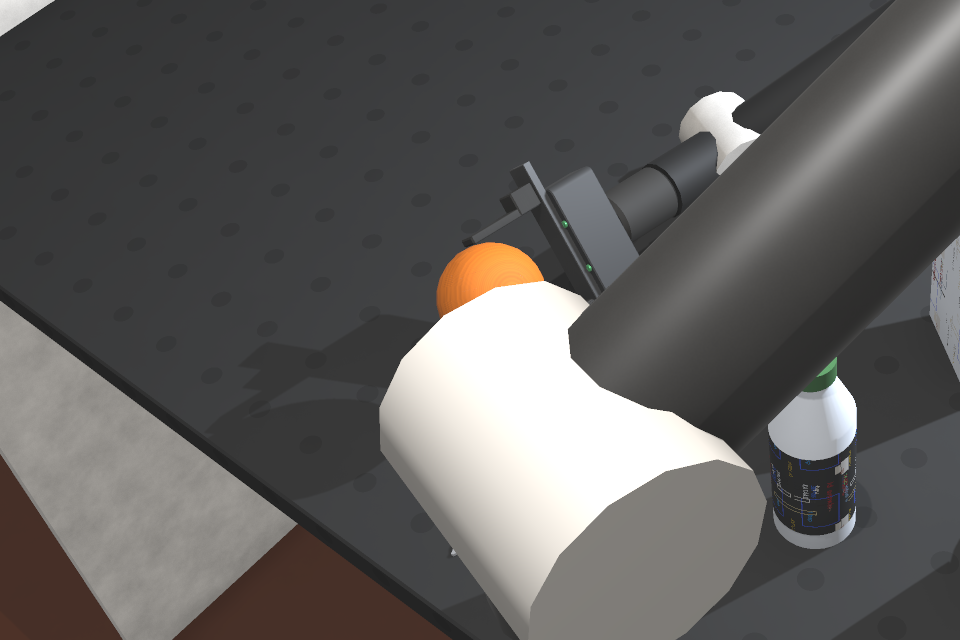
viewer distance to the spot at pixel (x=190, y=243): 1.254 meters
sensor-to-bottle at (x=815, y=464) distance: 0.881 meters
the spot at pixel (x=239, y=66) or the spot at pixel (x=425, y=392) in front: the spot at pixel (x=425, y=392)
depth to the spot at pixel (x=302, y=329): 1.160 meters
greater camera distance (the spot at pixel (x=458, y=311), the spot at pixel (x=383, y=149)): the spot at pixel (x=383, y=149)
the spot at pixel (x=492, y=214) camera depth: 1.212 meters
